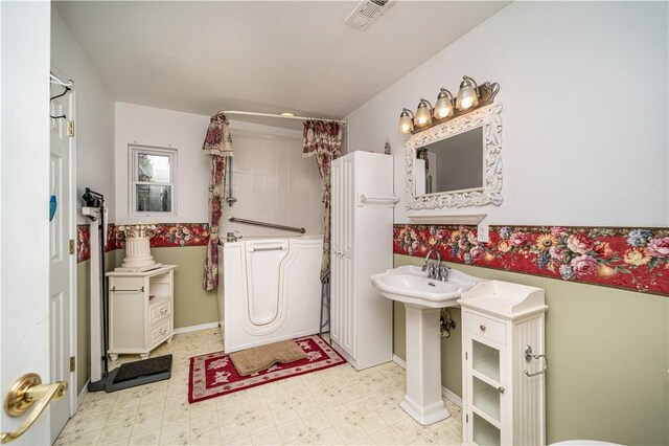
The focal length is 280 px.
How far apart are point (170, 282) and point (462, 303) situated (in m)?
2.70

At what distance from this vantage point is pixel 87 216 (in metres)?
1.92

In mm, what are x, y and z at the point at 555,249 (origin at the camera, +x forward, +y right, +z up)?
(1353, 1083, -131)

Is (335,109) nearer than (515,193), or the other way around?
(515,193)

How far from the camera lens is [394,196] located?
2400 millimetres

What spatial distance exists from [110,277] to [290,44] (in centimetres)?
239

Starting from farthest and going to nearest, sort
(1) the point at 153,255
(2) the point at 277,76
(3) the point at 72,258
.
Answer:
(1) the point at 153,255 → (2) the point at 277,76 → (3) the point at 72,258

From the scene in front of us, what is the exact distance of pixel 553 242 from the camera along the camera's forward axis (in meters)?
1.36

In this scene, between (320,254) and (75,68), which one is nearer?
(75,68)

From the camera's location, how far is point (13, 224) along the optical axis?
484 millimetres

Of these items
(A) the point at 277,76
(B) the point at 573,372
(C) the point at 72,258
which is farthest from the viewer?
(A) the point at 277,76

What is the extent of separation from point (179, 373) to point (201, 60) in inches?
96.2

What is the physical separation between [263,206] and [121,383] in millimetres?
2075

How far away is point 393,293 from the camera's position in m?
1.67

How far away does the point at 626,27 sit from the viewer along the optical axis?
113cm

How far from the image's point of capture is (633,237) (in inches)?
43.6

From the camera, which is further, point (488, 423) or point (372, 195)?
point (372, 195)

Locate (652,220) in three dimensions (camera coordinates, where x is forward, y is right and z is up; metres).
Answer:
(1.06, 1.23, 0.01)

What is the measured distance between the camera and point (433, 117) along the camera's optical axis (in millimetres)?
1978

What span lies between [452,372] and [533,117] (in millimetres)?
1687

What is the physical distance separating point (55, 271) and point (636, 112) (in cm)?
288

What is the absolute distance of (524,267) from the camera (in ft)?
4.85

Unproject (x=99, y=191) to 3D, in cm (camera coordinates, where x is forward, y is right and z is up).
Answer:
(231, -196, 27)
